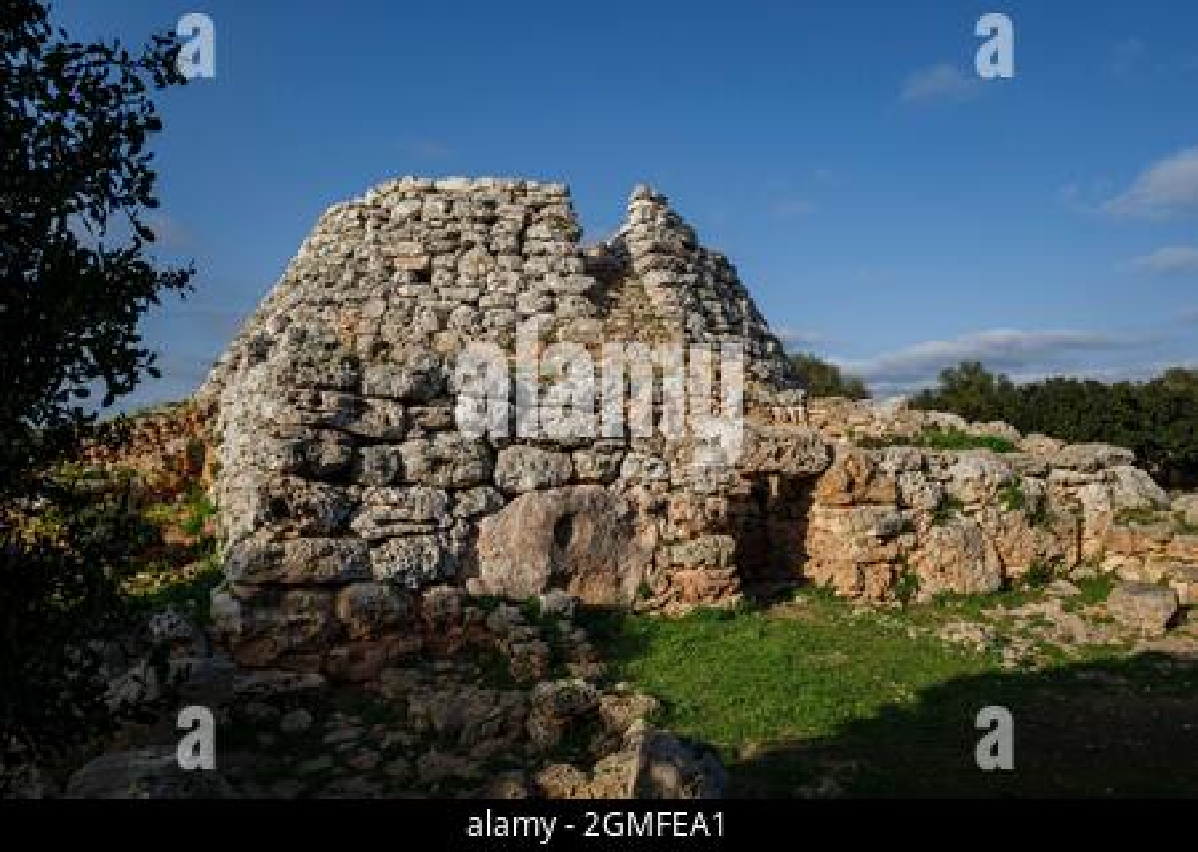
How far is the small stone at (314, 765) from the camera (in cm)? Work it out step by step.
Opposite edges: (299, 770), (333, 759)
Actual size ~ 33.2 cm
Apparent size = sqrt((333 - 299)**2 + (770 - 759)**2) = 36 px
Focal length ~ 990 px
Depth = focal length * actual size / apparent size = 990 * 33.2 / 36 = 913.0 cm
